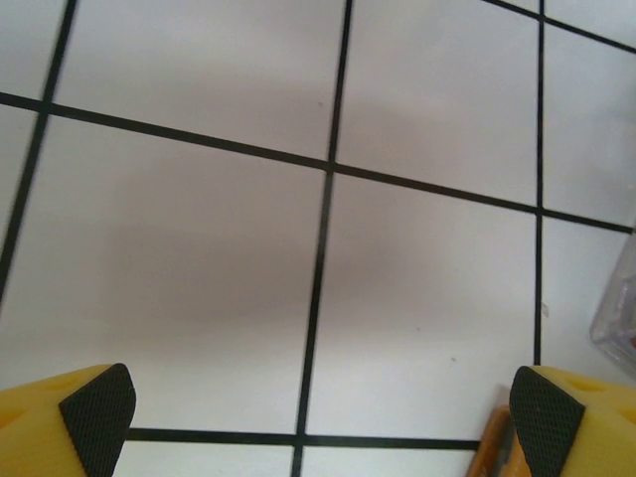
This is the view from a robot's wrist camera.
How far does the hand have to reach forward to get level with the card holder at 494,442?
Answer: Around 0.034 metres
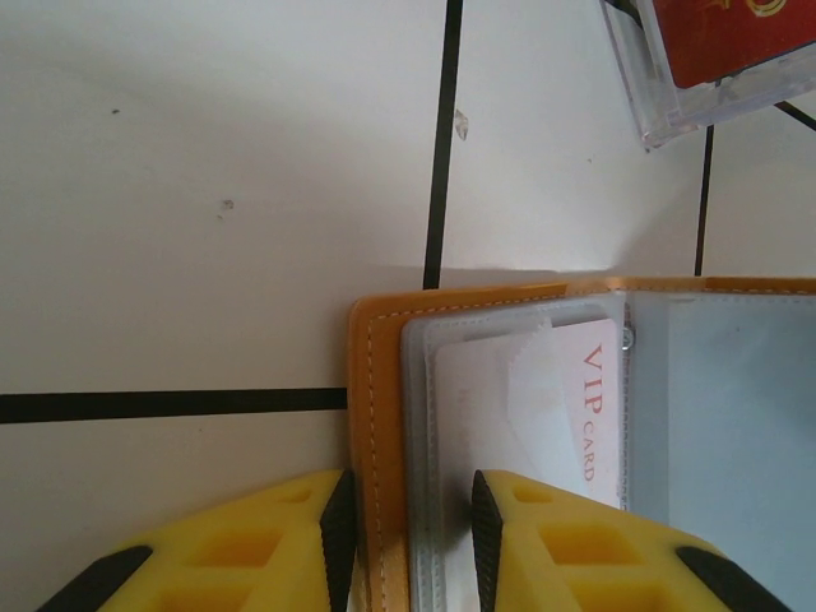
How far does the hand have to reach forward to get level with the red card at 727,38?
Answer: Around 0.067 metres
